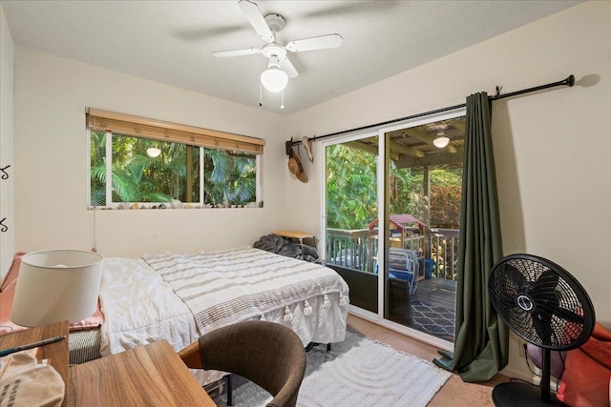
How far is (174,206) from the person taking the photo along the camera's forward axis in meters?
2.96

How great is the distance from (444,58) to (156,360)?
2793 millimetres

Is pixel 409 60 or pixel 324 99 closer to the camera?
pixel 409 60

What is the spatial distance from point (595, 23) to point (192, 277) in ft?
10.1

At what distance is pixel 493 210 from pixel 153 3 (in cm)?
259

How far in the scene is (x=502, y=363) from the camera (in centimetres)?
184

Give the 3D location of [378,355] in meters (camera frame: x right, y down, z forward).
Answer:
(0.59, 1.22, 2.19)

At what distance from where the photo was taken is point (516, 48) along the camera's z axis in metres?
1.94

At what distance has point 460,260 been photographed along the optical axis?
2051 millimetres

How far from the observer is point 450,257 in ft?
7.80

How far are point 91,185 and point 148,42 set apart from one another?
137 cm

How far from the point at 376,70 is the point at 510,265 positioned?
1.93 metres

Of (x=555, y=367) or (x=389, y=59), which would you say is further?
(x=389, y=59)

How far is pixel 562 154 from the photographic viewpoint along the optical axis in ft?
5.77

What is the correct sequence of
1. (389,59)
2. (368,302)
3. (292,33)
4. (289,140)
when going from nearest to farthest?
(292,33)
(389,59)
(368,302)
(289,140)

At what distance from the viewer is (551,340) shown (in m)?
1.40

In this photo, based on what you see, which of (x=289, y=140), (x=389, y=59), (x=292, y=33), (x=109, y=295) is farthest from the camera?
(x=289, y=140)

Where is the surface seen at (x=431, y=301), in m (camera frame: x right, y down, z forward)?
(1.19, 0.93, 2.58)

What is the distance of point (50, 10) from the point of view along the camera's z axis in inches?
69.0

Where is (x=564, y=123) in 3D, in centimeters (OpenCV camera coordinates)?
(166, -51, 175)

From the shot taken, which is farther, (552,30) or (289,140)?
(289,140)

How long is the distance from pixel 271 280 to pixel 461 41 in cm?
231

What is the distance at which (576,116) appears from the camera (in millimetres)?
1706
